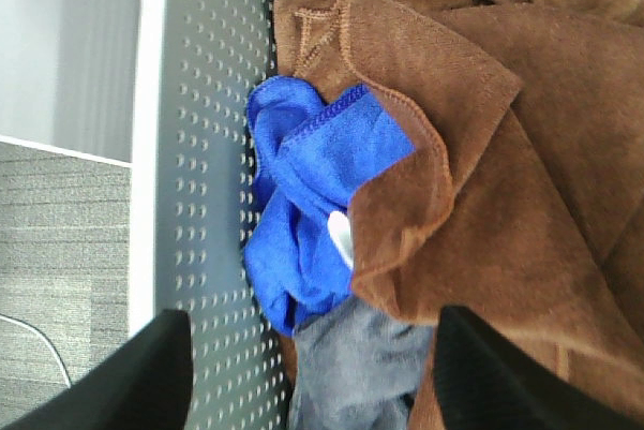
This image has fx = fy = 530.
So if I just push forward from here, do I pass within 4 centimetres of the grey perforated basket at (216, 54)?
(a) Yes (b) No
(b) No
Could you tell me how far to the left or right the brown cloth at (517, 217) is from the fingers?
(a) 8 centimetres to the left (b) 8 centimetres to the right
(b) 8 centimetres to the right
Along the tool's pointing axis, how far past the tip is the brown cloth at (517, 217)?
(a) 4 centimetres (b) 9 centimetres (c) 18 centimetres (d) 2 centimetres
(b) 9 centimetres
how far to the blue cloth at (318, 150) from gripper tips in each direction
(Unit: cm) A rough figure will do.
1 centimetre to the right; 1 centimetre up; 15 centimetres forward.
